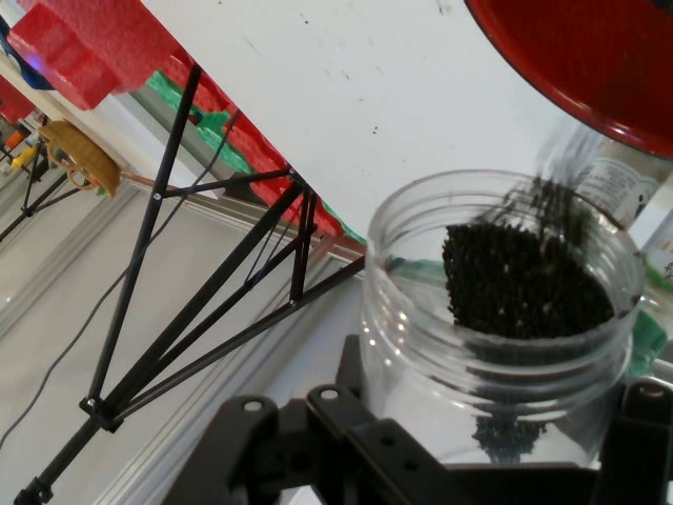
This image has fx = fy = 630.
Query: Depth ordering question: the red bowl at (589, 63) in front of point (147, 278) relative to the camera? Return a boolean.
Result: true
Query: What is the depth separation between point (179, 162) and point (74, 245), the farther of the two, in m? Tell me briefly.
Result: About 1.39 m.
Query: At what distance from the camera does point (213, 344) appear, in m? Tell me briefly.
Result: That's 1.36 m.
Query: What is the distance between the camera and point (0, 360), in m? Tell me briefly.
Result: It's about 2.35 m away.
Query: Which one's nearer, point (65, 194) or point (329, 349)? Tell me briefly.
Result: Point (329, 349) is nearer.
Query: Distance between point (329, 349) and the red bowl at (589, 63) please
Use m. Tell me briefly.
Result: Straight line: 0.88 m.
